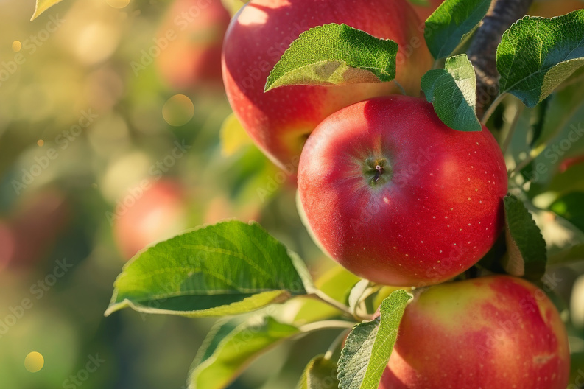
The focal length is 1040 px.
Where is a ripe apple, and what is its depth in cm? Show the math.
Location: (400, 191)
Edge pixels: (300, 159), (502, 224)
Apparent span = sqrt((502 - 300)**2 + (224 - 159)**2) = 212 px
Real span ~ 7.2 cm
Distance from the camera = focal length * real span / apparent span = 1040 * 7.2 / 212 = 35.3 cm
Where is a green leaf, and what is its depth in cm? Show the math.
Location: (210, 273)
Edge pixels: (114, 285), (301, 261)
Apparent span = sqrt((301 - 114)**2 + (285 - 261)**2) = 189 px
Real span ~ 7.3 cm
Distance from the camera = focal length * real span / apparent span = 1040 * 7.3 / 189 = 40.2 cm
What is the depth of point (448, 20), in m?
0.38
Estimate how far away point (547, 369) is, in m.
0.39
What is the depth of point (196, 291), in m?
0.40
